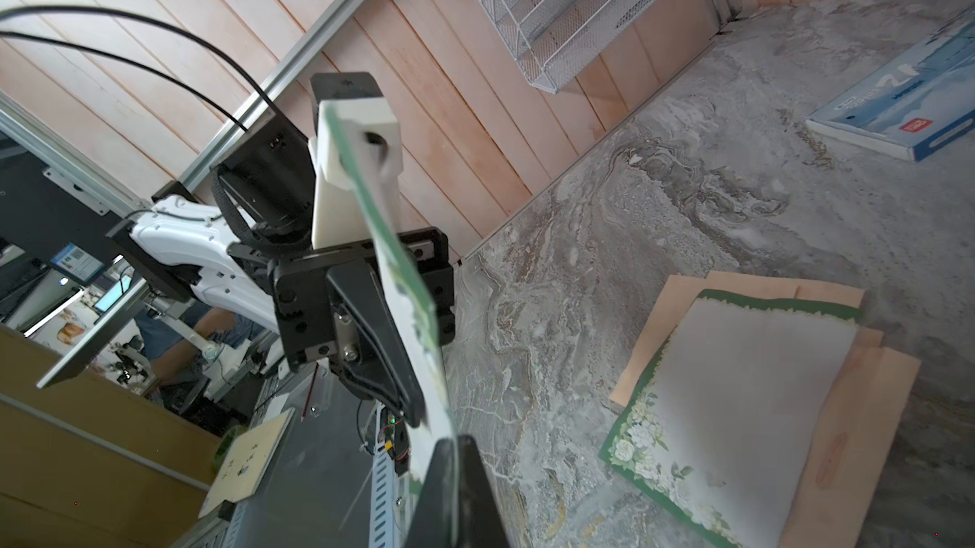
How far do I need to slide sideways to line up with the stationery paper sheet at (710, 434)? A rough figure will do.
Right: 0.18 m.
How far does the hand need to go straight ahead to be even with the stationery paper sheet at (710, 434)? A rough figure will do.
Roughly 0.12 m.
